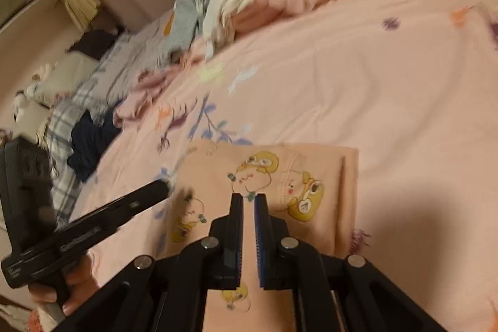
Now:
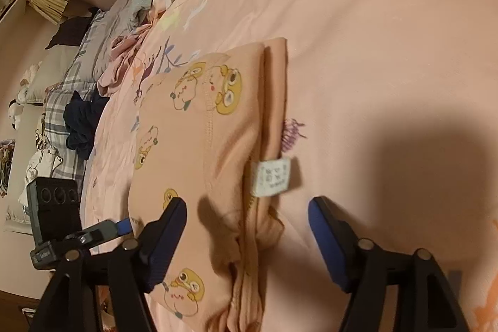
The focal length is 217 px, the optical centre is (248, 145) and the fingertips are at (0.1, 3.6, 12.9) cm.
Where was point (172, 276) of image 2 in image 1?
out of view
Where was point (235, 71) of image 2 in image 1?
[317, 182]
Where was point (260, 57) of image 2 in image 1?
[339, 172]
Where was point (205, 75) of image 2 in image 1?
[282, 175]
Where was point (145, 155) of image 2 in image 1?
[188, 230]
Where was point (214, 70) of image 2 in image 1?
[294, 174]
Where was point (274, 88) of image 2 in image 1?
[346, 200]
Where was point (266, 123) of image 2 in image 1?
[337, 232]
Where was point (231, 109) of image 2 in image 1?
[306, 218]
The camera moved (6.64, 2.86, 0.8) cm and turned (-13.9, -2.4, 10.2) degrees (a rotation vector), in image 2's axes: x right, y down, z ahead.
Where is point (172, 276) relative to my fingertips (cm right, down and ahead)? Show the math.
Match in image 1: out of view, so can't triangulate
Depth ≈ 14.5 cm
Right of the camera ≈ -6.1 cm
Down from the camera ≈ 10.6 cm
From the fingertips = (right, down, depth) - fingertips = (-6.1, 10.6, 14.5) - (0.1, 3.6, 12.9) = (-6.2, 7.0, 1.6) cm
If I closed now, would that point be between the fingertips? no
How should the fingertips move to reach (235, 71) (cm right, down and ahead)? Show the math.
Match in image 1: (317, 182)
Lens distortion: small
Corrected for the turn = (317, 182) rotated by (13.9, 2.4, -10.2) degrees = (328, 116)
Disparity in x = 328 - 235 = 93 px
Pixels from centre = 328 - 248 = 80 px
Depth = (focal length × move right - pixels from centre × move ahead) / disparity = (217 × 6.64 - 80 × 0.8) / 93 = (1440.88 - 64) / 93 = 1376.88 / 93 = 14.8 cm
Right of the camera ≈ -0.9 cm
Down from the camera ≈ -5.3 cm
From the fingertips = (right, down, depth) - fingertips = (-0.9, -5.3, 14.8) - (0.1, 3.6, 12.9) = (-1.0, -8.9, 1.9) cm
If I closed now, would that point be between the fingertips? no
